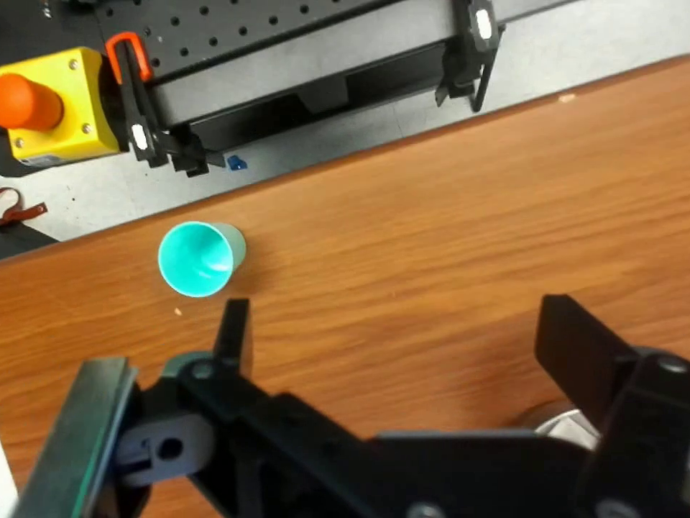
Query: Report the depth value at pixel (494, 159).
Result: I'd estimate 38.8 centimeters.
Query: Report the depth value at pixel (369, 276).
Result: I'd estimate 40.2 centimeters.
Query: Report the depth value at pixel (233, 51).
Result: I'd estimate 42.3 centimeters.
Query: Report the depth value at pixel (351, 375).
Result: I'd estimate 41.1 centimeters.
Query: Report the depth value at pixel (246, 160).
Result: I'd estimate 112.7 centimeters.
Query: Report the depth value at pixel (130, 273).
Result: I'd estimate 41.3 centimeters.
